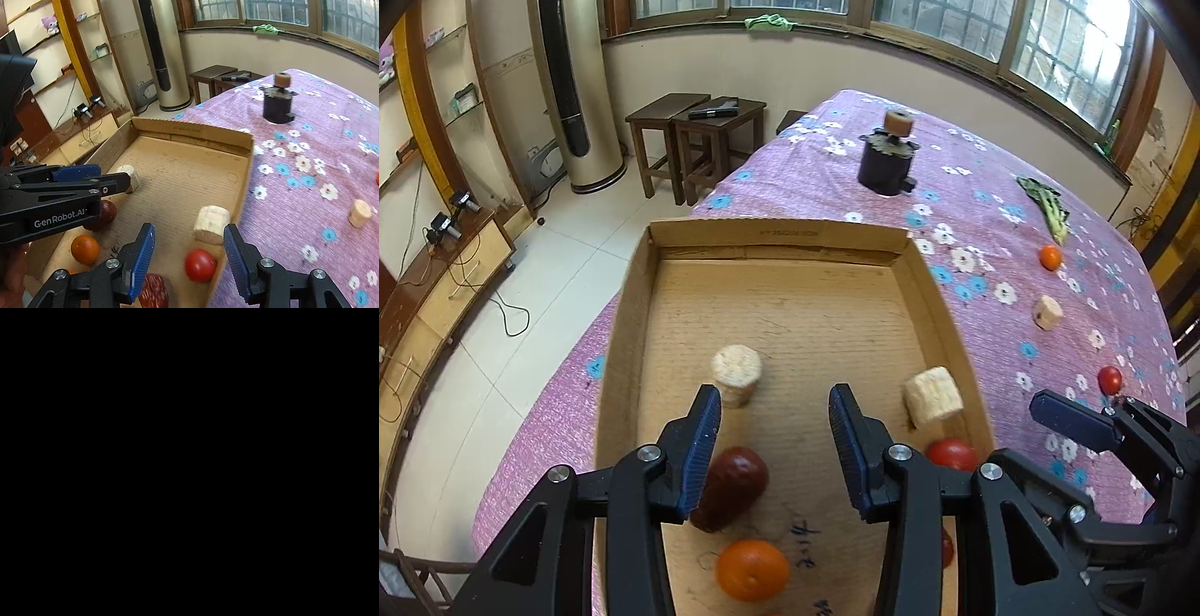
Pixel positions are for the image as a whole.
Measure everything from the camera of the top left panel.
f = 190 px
<question>How much distance separates the camera from the dark pot @ (x=278, y=106)?
A: 154 millimeters B: 300 millimeters C: 79 millimeters</question>
<answer>B</answer>
<question>At what distance from the camera does the wrinkled red date @ (x=154, y=295) appear?
A: 210 millimeters B: 117 millimeters</question>
<answer>B</answer>
<question>Is the camera more than 300 millimeters away from the point at (x=237, y=214)?
A: No B: Yes</question>
<answer>A</answer>
